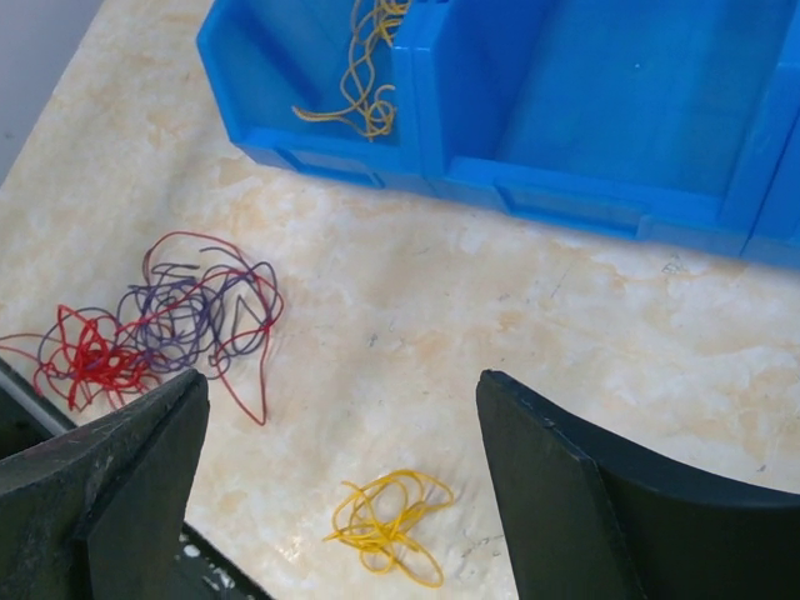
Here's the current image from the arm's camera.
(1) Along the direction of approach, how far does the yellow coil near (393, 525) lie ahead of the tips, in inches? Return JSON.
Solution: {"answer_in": 0.8}
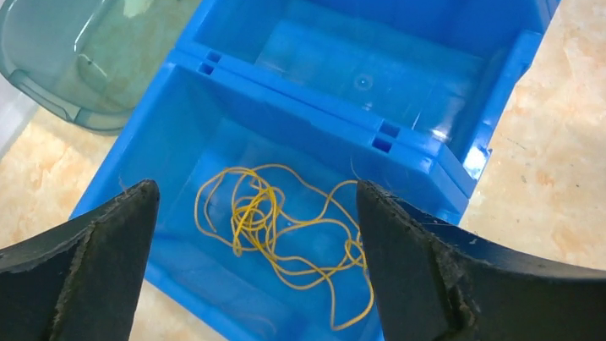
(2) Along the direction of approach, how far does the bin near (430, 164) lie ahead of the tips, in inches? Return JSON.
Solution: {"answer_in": 1.8}
